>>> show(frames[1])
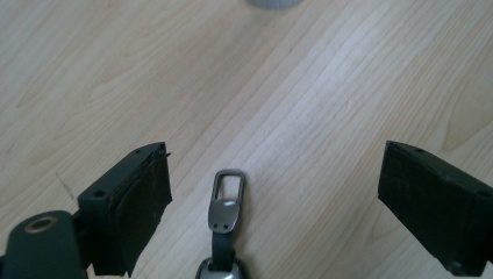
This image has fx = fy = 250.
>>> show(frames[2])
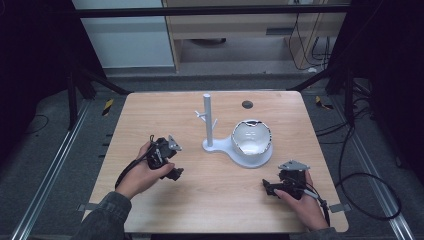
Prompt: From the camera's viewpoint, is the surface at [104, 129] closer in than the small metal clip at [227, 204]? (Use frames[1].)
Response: No.

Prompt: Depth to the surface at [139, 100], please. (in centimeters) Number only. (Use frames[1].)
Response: 20.5

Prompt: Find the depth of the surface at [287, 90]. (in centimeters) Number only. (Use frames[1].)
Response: 18.2

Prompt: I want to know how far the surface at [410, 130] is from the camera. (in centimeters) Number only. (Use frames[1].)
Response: 16.1

